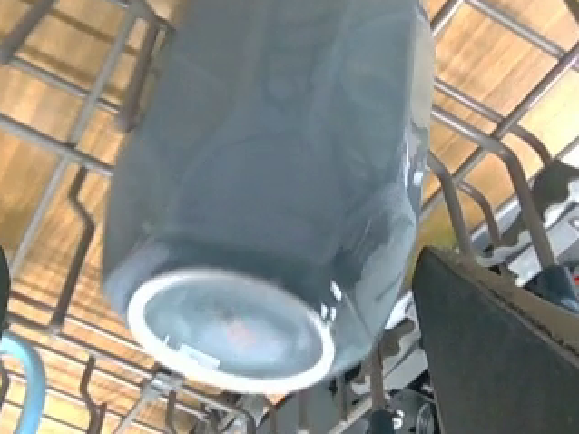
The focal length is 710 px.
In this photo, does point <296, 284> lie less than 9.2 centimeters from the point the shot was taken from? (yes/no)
No.
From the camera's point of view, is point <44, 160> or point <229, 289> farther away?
Point <44, 160> lies farther out.
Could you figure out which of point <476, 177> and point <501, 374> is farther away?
Point <476, 177>.
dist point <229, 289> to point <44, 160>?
Roughly 17.4 centimeters.
